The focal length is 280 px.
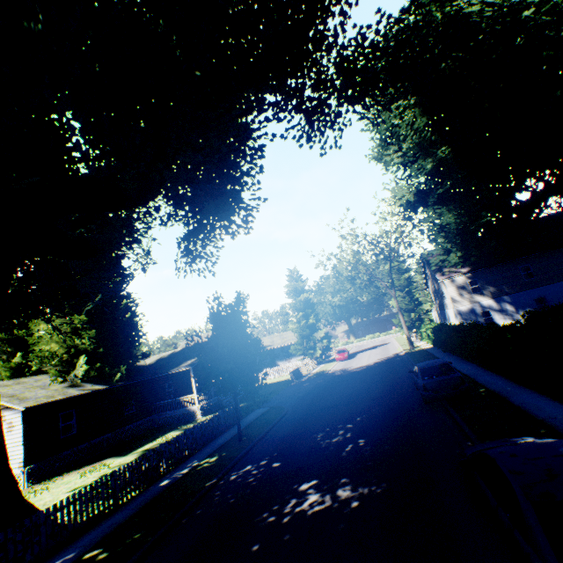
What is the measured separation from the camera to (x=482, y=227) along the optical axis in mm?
22750

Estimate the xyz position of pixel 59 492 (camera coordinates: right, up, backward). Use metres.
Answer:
(-11.08, -10.51, -14.05)

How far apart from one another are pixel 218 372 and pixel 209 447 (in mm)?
4456

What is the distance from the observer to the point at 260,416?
18766 millimetres

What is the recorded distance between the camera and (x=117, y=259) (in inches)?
842

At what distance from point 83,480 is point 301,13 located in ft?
84.3

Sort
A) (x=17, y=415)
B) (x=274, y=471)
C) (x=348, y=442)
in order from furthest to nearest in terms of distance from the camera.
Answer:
(x=17, y=415)
(x=348, y=442)
(x=274, y=471)

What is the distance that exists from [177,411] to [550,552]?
2637cm

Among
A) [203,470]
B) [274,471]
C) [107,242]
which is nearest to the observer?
[274,471]

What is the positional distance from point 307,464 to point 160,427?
19522mm

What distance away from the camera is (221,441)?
50.4 ft

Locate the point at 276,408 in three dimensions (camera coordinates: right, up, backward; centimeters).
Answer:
(-34, -900, -1994)

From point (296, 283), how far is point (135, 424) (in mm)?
29151

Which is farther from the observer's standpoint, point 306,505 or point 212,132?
point 212,132

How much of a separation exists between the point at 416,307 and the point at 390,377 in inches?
1315

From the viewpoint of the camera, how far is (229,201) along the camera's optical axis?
58.6 feet

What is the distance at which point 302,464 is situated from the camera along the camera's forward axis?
396 inches

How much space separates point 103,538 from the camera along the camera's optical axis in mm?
8289

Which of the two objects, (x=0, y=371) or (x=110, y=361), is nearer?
(x=110, y=361)

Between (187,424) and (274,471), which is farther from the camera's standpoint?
(187,424)

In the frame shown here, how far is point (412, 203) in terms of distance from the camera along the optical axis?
102 feet

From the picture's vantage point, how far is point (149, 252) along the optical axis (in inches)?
1069

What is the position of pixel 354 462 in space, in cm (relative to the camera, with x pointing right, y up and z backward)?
(239, -595, -927)
